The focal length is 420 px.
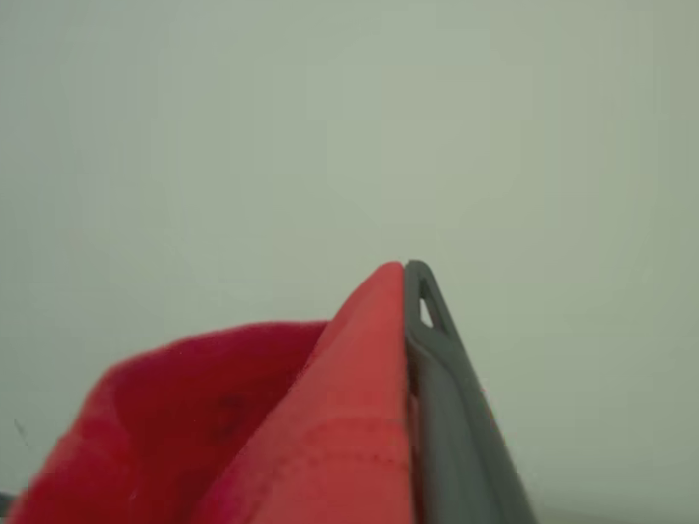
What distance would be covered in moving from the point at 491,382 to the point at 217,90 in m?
0.532

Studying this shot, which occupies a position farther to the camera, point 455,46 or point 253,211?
point 253,211

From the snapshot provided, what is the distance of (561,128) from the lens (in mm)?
489

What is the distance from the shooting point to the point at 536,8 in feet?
1.504

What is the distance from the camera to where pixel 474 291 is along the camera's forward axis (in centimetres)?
56.1

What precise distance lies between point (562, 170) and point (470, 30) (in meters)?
0.198

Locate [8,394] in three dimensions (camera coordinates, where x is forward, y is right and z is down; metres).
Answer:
(0.688, -0.537, 0.209)

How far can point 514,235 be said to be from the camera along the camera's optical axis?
534 millimetres

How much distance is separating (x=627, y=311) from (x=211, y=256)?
566 mm

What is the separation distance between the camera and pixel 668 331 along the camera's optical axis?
1.762 ft

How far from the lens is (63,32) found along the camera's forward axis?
0.546m

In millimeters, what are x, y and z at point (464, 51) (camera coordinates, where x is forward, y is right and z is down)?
(483, 134, -245)

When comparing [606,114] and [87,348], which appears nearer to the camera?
[606,114]

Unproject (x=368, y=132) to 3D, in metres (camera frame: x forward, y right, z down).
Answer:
(0.526, 0.024, -0.160)

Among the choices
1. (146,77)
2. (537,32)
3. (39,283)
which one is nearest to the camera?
(537,32)

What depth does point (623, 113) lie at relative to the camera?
473 mm

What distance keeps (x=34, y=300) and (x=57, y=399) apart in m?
0.162

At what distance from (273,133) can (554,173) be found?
354 mm

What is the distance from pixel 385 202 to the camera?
1.796ft

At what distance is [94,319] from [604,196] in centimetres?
72.0

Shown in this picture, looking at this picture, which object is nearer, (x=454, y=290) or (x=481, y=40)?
(x=481, y=40)

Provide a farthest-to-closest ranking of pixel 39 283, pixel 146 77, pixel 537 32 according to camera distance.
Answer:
pixel 39 283
pixel 146 77
pixel 537 32

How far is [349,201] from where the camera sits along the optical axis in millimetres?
553
